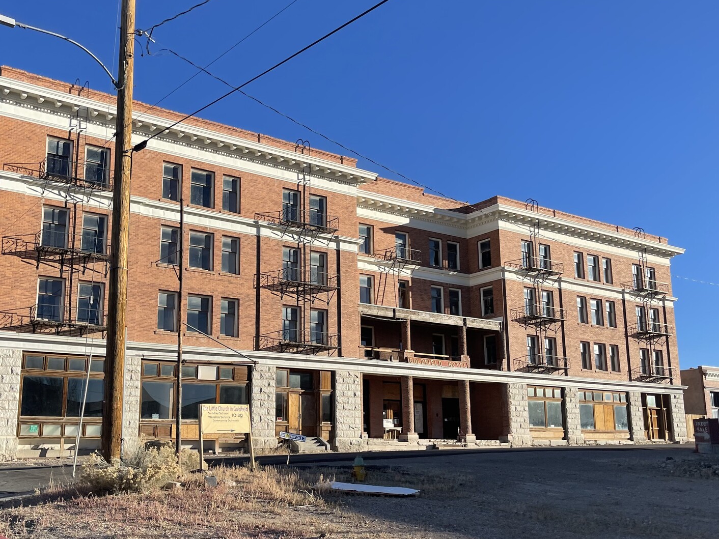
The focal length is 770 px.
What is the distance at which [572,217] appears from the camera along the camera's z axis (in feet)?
183

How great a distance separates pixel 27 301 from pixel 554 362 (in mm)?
34106

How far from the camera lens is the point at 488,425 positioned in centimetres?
4985

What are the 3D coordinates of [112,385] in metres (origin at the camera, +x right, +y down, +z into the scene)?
(-4.63, 2.18, 14.33)

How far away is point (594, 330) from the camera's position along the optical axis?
182ft

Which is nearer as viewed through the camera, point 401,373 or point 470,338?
point 401,373

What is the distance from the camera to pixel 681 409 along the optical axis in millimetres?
59730

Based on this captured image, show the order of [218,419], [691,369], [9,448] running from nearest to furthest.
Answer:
[218,419], [9,448], [691,369]

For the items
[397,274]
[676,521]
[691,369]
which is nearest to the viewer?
[676,521]

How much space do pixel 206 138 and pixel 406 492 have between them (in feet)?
89.5

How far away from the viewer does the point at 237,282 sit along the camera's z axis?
3853cm

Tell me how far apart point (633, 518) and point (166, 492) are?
313 inches

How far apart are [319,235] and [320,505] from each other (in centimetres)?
2967

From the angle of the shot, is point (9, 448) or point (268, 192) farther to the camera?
point (268, 192)

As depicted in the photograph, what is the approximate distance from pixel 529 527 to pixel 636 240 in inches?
2059

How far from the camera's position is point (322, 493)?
14349 millimetres

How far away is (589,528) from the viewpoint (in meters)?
11.4

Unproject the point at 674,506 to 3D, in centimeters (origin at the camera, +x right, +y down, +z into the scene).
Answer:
(608, 458, 1504)

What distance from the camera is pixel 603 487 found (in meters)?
18.2

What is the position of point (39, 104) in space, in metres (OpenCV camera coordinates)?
(-14.06, -7.26, 33.77)

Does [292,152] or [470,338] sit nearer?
[292,152]

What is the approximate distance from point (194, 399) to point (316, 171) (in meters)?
14.3

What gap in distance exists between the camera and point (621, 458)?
28.2 m
